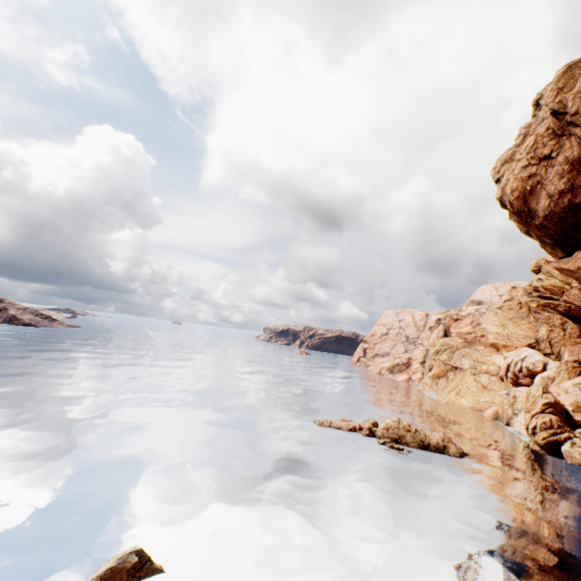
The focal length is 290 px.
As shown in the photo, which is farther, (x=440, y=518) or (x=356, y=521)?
(x=440, y=518)

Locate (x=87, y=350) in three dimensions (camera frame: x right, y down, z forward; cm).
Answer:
(-4941, 1470, 7075)

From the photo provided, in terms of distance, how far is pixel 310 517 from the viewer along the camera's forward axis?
59.8 ft

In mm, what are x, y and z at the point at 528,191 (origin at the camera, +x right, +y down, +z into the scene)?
(18034, -7523, 21984)

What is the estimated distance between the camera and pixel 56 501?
16719 millimetres

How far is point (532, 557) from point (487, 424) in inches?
1484

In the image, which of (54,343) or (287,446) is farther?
(54,343)

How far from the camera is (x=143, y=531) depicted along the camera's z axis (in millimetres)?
15328

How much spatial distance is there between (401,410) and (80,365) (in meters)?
58.5

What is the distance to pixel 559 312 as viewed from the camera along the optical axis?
177ft

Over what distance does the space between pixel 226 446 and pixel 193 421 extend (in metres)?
7.07

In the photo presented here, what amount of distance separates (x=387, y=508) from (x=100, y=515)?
18.0 m

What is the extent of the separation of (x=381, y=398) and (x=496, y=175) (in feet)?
152

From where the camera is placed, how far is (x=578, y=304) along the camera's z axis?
49562 mm

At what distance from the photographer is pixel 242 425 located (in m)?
33.2

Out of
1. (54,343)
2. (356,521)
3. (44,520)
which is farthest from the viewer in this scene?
(54,343)

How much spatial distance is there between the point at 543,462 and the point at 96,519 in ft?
147

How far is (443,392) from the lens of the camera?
225ft

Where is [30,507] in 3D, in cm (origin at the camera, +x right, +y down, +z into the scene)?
(-1429, 1195, 1596)

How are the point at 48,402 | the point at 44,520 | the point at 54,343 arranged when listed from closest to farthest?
1. the point at 44,520
2. the point at 48,402
3. the point at 54,343

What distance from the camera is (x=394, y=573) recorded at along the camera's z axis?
1471cm

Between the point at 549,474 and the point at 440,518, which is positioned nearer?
the point at 440,518

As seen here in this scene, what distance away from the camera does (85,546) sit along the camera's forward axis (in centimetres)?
1388
